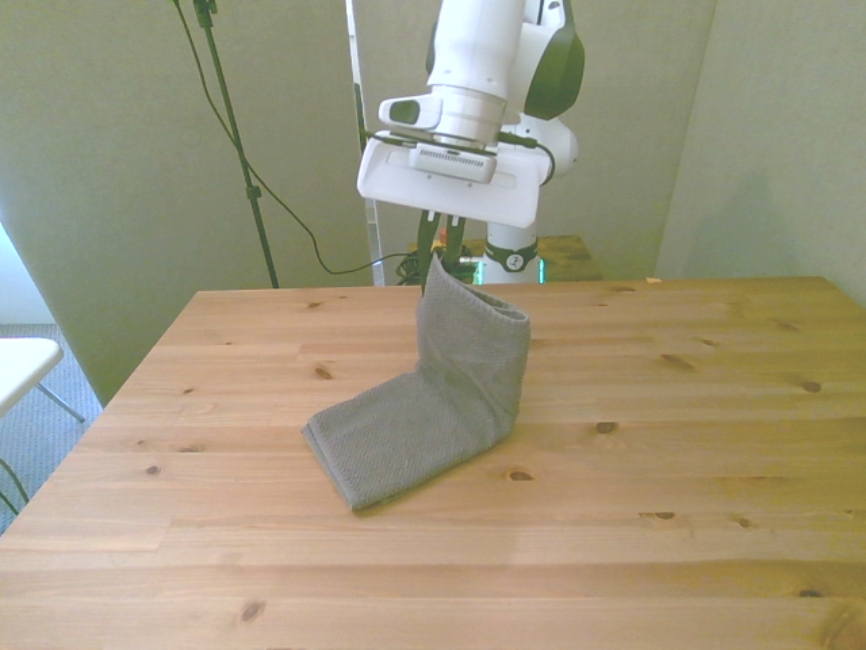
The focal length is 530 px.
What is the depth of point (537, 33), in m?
0.594
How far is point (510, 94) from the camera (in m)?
0.611
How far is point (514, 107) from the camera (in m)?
0.628
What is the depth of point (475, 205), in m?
0.580
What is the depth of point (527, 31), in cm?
59.4
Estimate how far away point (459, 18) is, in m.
0.512
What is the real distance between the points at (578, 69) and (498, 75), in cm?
12.0
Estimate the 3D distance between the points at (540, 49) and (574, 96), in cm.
6.5
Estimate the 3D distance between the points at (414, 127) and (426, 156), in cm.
3.5
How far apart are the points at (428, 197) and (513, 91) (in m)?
0.162
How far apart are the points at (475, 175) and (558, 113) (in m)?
0.142
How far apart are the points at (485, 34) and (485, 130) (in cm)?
8.6
